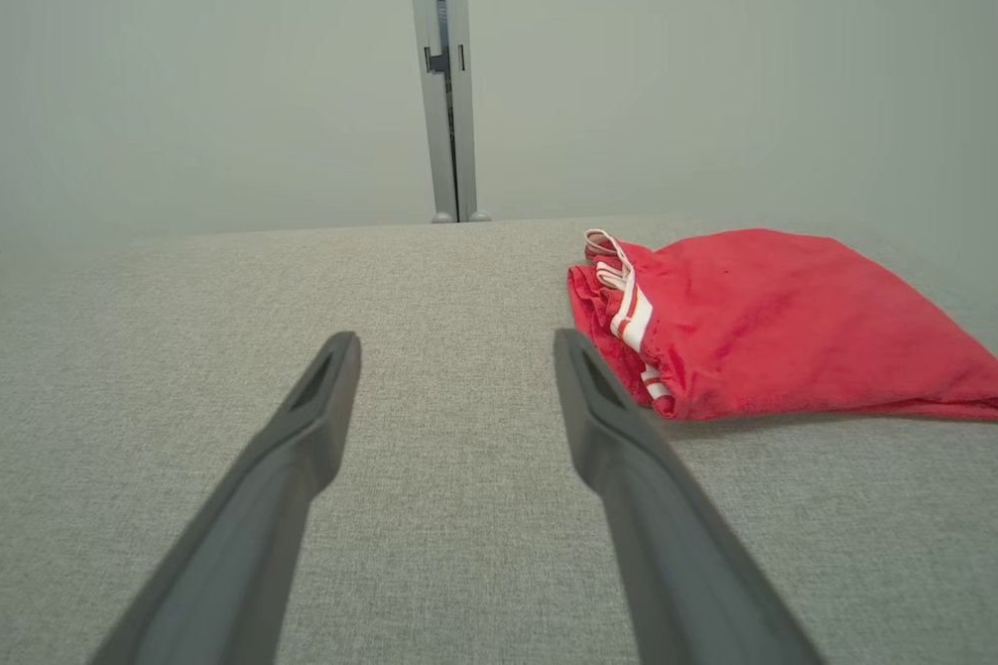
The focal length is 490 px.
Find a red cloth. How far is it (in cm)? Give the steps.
Location: (750, 324)
Edges: (576, 324), (955, 325)
Apparent size = √((955 - 576)² + (325 - 324)²) = 379 px
True size ≈ 21.1 cm
Depth = focal length × true size / apparent size = 490 × 21.1 / 379 = 27.3 cm
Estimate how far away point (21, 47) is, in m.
0.793
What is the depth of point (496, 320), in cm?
33.6
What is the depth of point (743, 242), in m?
0.345
